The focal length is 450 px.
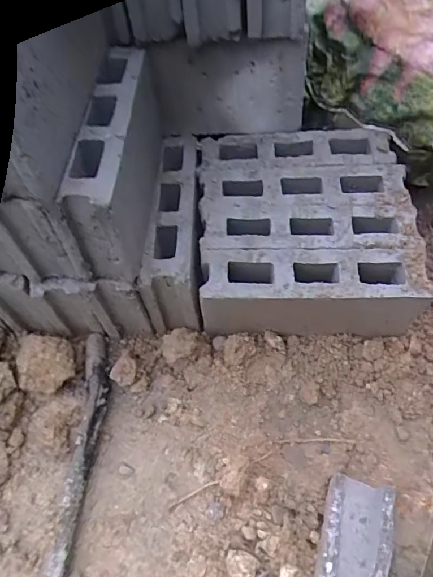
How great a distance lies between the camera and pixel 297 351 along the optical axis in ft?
3.05

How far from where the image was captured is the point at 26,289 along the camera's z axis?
2.736ft

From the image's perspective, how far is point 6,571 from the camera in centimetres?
75.4

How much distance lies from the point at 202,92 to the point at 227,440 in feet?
2.24

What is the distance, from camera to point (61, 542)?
73.2cm

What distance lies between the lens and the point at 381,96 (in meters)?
0.89

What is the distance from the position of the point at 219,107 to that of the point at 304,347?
0.53 meters

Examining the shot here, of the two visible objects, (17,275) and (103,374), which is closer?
(17,275)

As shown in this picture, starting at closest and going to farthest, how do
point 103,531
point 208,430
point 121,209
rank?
point 121,209 < point 103,531 < point 208,430

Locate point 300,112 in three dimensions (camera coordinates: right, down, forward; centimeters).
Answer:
(18.1, -37.9, 97.6)

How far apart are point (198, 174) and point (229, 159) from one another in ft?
0.25

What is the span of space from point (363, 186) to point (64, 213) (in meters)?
0.57

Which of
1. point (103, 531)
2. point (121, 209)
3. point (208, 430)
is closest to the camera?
point (121, 209)

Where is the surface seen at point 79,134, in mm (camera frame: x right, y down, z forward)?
(-213, -240, 708)

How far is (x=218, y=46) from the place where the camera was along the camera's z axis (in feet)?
2.71

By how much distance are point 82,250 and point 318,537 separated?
604 millimetres

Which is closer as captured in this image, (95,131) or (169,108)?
(95,131)

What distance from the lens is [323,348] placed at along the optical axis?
92.3cm

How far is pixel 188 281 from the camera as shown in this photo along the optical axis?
0.81m

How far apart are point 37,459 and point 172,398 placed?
0.28 metres

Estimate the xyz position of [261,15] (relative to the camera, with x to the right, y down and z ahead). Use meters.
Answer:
(0.076, -0.463, 0.772)

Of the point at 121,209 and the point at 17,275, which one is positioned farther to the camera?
the point at 17,275

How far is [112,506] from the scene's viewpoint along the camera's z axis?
0.79 m
